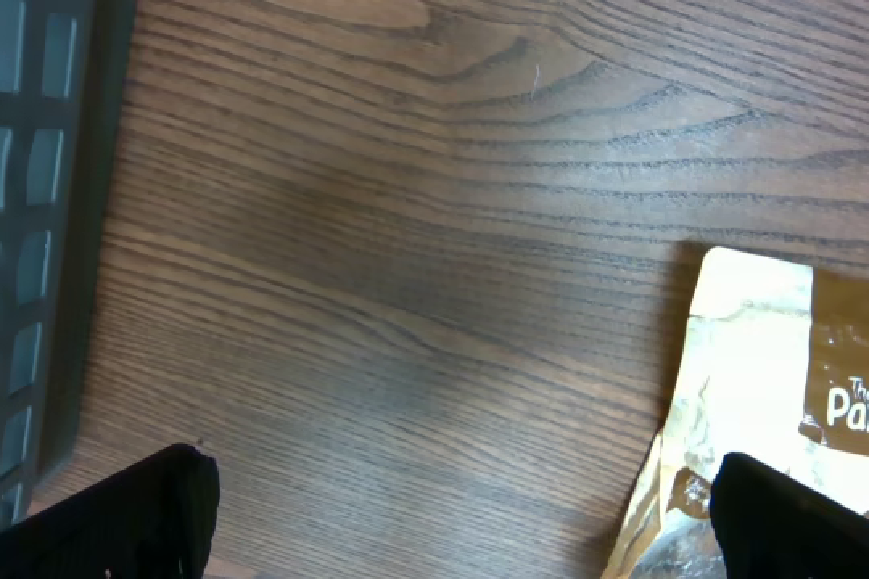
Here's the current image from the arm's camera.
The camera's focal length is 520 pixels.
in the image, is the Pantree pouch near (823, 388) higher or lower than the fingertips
Higher.

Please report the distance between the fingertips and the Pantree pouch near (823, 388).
Roughly 6.5 inches.

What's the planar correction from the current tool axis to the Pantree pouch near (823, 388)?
Right 5.3 inches, down 1.7 inches.

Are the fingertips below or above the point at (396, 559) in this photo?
Above.

